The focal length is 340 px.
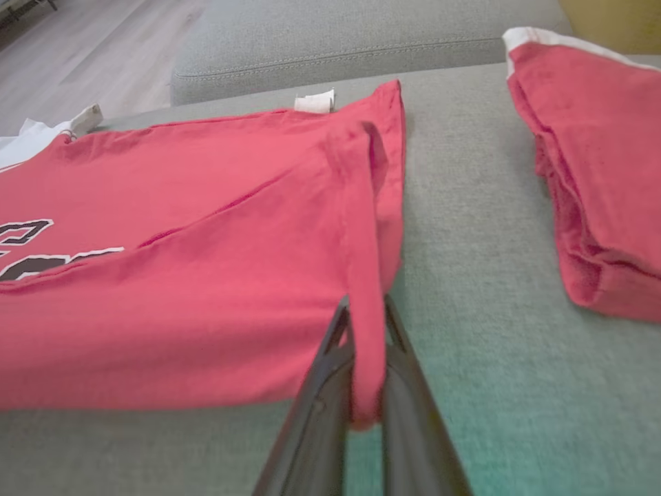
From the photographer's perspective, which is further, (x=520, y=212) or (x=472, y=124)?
(x=472, y=124)

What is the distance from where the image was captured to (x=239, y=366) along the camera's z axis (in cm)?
12.7

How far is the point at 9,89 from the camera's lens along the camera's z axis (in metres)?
1.586

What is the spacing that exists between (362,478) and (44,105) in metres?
1.782

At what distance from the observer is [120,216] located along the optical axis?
21.4cm

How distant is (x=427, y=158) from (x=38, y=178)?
28.1 centimetres

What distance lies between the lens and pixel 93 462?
0.133 m

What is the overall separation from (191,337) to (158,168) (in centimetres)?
16.1

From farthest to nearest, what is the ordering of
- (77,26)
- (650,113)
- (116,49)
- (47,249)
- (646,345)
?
(77,26) > (116,49) > (47,249) > (650,113) > (646,345)

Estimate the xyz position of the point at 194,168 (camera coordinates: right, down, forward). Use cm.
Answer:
(-8.9, -5.2, 23.6)

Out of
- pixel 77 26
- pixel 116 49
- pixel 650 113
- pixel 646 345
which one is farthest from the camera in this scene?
pixel 77 26

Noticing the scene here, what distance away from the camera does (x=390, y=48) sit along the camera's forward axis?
16.43 inches

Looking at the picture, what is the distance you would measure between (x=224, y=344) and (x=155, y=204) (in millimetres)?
126

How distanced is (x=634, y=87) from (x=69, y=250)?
30.9 centimetres

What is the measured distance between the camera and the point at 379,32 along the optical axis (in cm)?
42.3

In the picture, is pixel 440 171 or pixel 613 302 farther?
pixel 440 171

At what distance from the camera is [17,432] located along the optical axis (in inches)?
5.76

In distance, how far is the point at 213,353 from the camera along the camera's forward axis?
0.416ft

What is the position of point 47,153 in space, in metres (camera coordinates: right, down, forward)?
(-0.224, -0.074, 0.287)

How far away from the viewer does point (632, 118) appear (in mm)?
147

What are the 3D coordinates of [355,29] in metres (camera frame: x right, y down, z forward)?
(0.031, -0.267, 0.431)

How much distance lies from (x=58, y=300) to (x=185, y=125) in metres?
0.161

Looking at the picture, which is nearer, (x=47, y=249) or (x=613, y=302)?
(x=613, y=302)
